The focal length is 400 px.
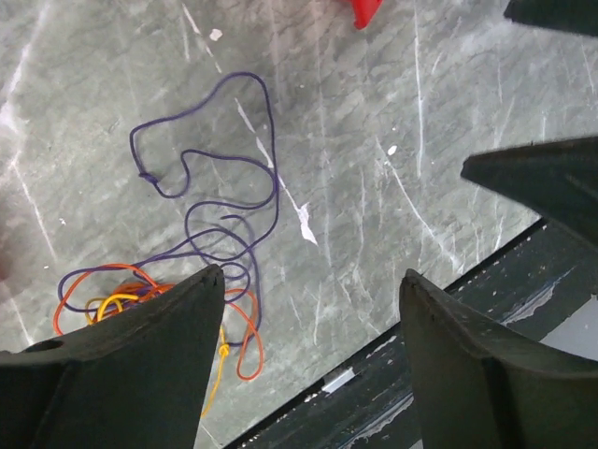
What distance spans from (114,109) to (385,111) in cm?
17.6

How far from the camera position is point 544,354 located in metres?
0.07

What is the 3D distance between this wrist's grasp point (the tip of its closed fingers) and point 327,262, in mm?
156

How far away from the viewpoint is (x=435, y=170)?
31.3cm

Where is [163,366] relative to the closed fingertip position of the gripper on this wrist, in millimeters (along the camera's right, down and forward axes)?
(-37, 15, -53)

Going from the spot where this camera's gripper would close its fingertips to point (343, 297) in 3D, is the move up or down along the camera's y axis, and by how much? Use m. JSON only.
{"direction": "down", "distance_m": 0.039}

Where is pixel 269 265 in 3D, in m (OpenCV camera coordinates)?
(-0.020, 0.029, 0.291)

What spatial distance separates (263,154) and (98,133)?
9.7cm

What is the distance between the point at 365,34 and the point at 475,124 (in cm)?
11.6

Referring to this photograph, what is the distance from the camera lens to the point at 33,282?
0.25 m

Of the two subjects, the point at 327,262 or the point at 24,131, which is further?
the point at 327,262

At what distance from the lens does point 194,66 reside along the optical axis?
0.25 metres

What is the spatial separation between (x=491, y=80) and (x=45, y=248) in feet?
1.09

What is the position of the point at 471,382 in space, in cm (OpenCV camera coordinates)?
(3.2, 2.9, 7.2)

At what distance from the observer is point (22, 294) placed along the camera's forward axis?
249mm

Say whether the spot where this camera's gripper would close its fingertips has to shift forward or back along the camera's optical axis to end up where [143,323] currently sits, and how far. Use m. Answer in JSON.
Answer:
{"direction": "back", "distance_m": 0.057}

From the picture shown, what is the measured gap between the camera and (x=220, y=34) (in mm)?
246

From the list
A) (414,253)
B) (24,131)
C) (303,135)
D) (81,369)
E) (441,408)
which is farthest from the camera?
(414,253)

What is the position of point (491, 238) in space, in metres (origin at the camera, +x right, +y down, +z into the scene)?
(0.172, 0.012, 0.347)

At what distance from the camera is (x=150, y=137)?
0.816 feet

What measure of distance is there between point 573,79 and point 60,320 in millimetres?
435

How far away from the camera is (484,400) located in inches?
2.61

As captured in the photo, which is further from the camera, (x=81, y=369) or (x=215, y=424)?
(x=215, y=424)

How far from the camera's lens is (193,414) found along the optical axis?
0.388 feet

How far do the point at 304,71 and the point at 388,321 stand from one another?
207 mm

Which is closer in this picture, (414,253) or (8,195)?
(8,195)

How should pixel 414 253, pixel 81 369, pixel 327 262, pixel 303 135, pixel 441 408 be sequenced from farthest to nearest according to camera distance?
pixel 414 253, pixel 327 262, pixel 303 135, pixel 441 408, pixel 81 369
